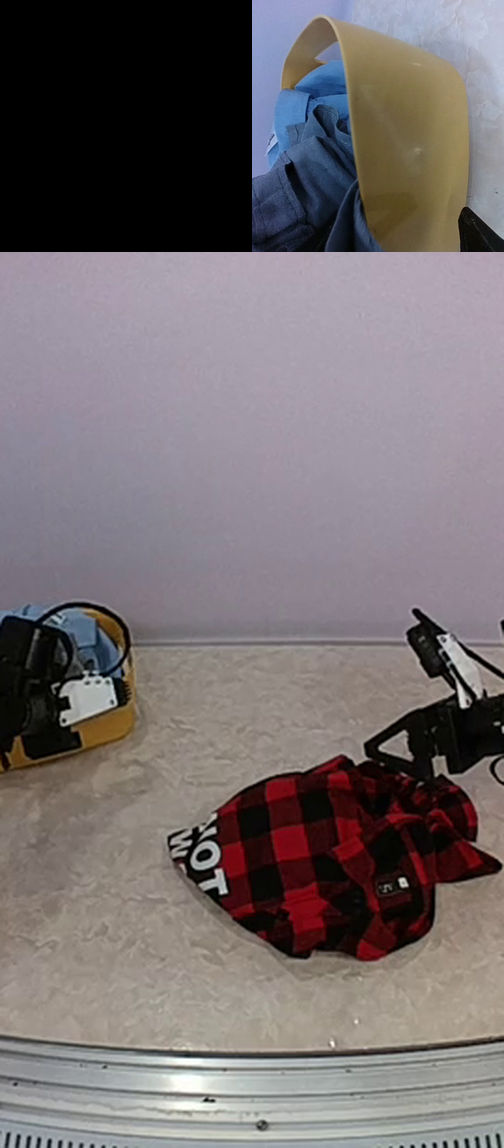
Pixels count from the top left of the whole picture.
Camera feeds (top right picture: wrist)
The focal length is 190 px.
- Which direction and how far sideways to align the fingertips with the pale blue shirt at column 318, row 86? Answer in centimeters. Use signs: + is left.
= 9.1
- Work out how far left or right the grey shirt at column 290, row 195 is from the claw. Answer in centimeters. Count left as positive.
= 6.7
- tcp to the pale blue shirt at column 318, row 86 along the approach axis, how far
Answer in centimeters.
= 12.7
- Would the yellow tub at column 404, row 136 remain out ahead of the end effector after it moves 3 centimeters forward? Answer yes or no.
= no
